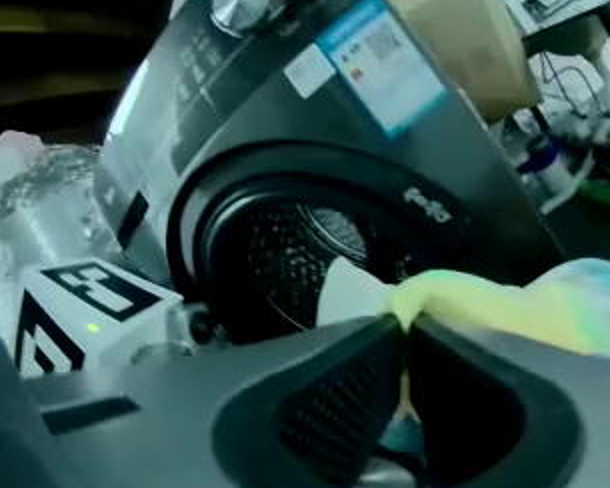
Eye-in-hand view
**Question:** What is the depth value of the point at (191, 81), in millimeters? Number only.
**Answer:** 292

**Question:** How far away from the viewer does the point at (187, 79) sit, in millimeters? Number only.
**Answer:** 293

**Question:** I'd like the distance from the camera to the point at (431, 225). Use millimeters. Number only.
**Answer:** 279

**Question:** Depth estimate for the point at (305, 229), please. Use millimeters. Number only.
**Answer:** 844

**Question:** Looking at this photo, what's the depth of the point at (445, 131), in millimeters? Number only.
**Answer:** 219

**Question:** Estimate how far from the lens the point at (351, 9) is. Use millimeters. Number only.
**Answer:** 198

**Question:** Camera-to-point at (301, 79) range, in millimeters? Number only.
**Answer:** 243

